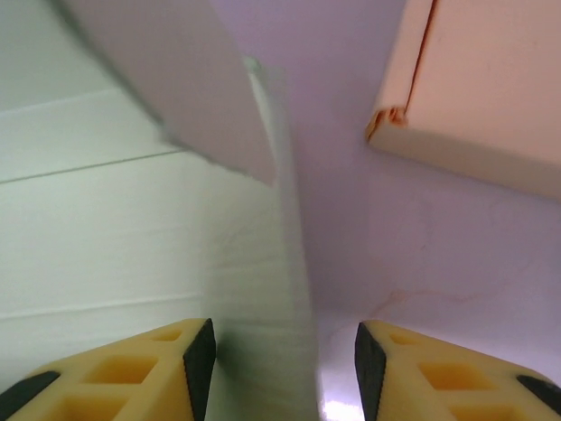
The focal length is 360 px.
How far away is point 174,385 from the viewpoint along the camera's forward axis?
6.4cm

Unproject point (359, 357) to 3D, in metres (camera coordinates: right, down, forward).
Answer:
(0.020, 0.038, 0.092)

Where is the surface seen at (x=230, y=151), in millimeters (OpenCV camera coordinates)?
(-15, -18, 107)

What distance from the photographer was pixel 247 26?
129 mm

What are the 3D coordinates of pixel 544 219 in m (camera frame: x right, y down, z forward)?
(0.088, 0.003, 0.117)

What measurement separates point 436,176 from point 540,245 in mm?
41

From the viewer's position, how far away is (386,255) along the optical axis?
124mm

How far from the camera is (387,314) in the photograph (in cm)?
12.5

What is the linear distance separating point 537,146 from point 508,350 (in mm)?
76

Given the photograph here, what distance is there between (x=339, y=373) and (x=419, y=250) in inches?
2.07

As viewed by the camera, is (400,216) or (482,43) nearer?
(482,43)

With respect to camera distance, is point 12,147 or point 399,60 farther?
point 12,147

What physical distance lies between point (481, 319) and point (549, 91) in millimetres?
77

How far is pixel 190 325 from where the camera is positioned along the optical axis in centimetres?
8.4

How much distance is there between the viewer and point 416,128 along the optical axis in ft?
0.27

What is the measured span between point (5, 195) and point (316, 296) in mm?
130

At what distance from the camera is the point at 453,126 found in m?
0.08

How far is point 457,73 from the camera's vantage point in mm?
82

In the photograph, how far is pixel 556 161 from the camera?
8.0 cm

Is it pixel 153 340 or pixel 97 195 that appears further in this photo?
pixel 97 195
